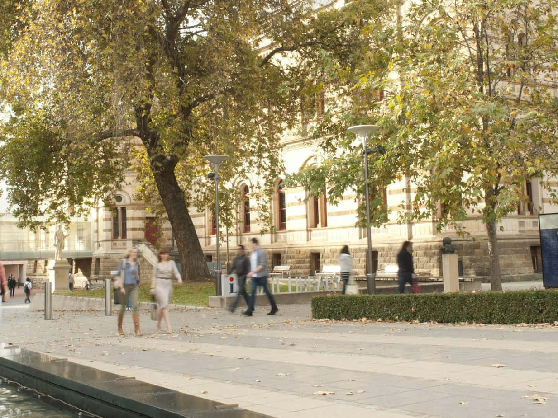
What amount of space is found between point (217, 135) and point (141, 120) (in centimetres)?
442

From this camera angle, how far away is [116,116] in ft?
78.2

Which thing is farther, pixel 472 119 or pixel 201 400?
pixel 472 119

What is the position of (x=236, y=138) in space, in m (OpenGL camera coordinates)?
(-1.50, 2.47, -26.57)

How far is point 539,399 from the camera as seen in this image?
24.5 ft

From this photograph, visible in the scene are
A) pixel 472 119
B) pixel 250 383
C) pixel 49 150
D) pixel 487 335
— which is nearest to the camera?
pixel 250 383

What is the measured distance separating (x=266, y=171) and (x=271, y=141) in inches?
173

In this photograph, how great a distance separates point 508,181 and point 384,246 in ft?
57.0

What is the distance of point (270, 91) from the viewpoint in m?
27.9

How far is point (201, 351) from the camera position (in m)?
12.7

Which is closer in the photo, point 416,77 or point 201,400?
point 201,400

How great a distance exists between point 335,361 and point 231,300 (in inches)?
503

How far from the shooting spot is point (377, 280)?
98.3 feet

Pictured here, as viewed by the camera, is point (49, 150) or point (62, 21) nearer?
point (62, 21)

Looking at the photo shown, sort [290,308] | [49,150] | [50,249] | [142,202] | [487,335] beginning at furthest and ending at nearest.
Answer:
[50,249], [142,202], [49,150], [290,308], [487,335]

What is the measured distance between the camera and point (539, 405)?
726 cm

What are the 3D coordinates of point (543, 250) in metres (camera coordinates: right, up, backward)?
(6.64, -1.02, -19.53)

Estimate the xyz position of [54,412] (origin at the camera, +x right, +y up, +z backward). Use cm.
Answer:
(-229, -208, -776)

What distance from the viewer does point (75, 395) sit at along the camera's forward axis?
8.00m

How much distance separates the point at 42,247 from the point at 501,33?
5175 cm

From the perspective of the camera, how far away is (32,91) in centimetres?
2400

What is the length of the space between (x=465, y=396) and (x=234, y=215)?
3274 cm

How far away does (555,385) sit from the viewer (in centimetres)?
833
